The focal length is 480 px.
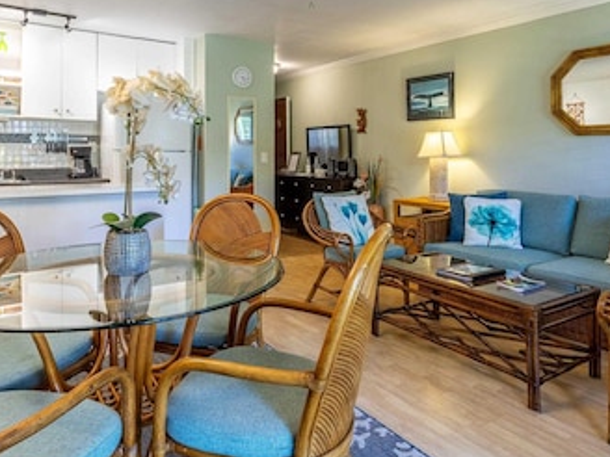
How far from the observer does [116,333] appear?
185cm

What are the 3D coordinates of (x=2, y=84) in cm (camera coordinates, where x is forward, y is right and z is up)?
(434, -285, 137)

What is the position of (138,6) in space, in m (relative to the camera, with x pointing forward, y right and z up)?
(3.85, -1.41, 1.89)

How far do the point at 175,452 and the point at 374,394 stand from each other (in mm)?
1329

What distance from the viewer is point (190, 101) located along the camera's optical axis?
1707mm

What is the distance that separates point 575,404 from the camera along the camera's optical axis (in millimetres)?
2341

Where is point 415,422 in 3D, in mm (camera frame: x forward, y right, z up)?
(2186, 472, -817)

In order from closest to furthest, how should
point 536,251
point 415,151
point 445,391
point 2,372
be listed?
point 2,372, point 445,391, point 536,251, point 415,151

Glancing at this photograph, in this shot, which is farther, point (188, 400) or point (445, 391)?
point (445, 391)

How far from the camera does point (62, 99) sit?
458cm

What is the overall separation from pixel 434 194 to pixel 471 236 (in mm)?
1209

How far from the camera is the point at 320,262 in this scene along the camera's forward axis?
5175 mm

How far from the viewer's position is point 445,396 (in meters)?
2.41

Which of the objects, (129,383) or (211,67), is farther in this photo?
(211,67)

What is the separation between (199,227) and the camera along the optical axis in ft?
8.13

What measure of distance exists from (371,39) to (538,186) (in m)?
2.30

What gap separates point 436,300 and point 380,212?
1.50 metres

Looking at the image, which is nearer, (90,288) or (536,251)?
(90,288)

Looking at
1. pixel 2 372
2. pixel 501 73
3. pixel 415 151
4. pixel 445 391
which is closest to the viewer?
pixel 2 372

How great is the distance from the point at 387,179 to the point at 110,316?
475 centimetres

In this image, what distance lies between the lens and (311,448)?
1.25 m

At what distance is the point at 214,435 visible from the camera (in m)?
1.25

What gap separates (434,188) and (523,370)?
2650 millimetres
